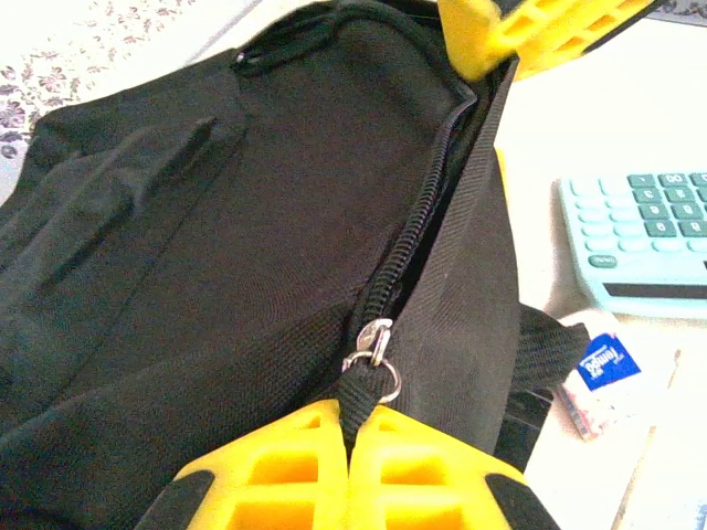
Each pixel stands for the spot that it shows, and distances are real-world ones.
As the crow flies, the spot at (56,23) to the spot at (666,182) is 0.604 m.
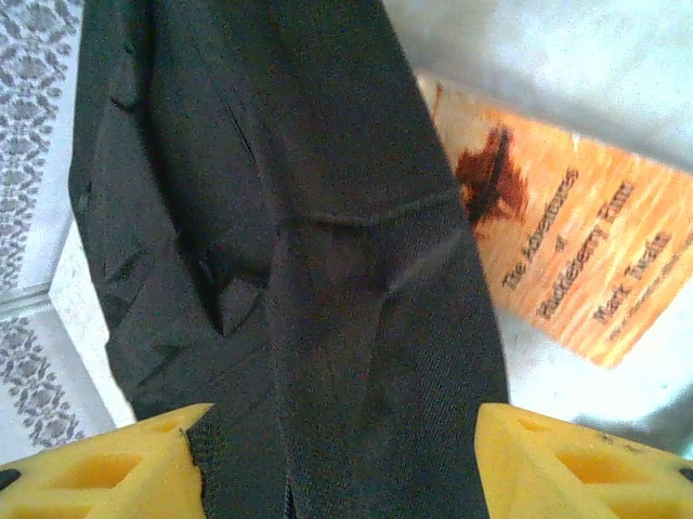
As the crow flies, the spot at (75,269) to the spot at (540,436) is 0.766 m.
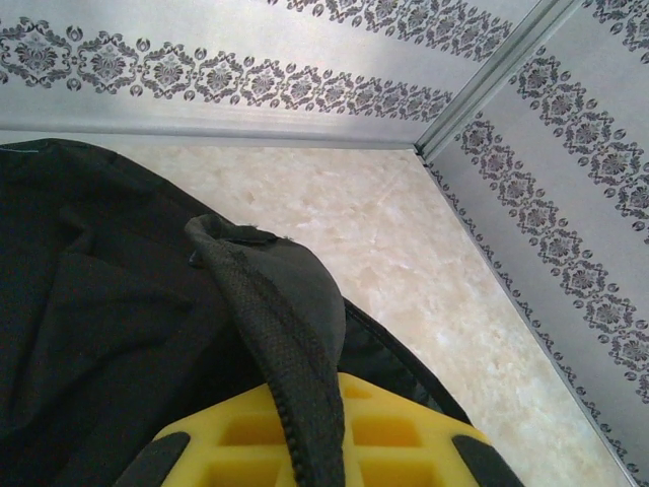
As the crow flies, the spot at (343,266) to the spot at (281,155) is 0.182 m.
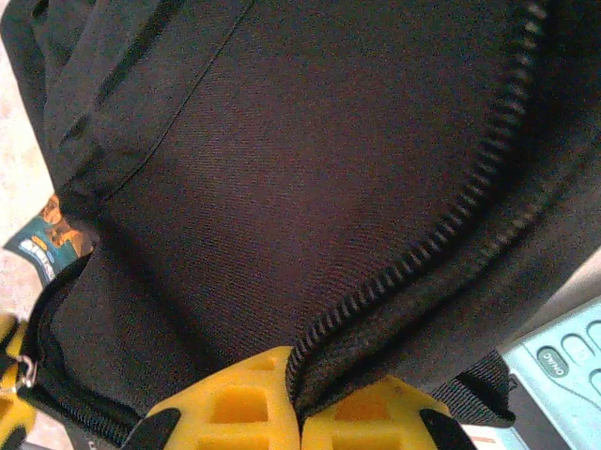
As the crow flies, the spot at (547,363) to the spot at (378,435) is 0.194 m.
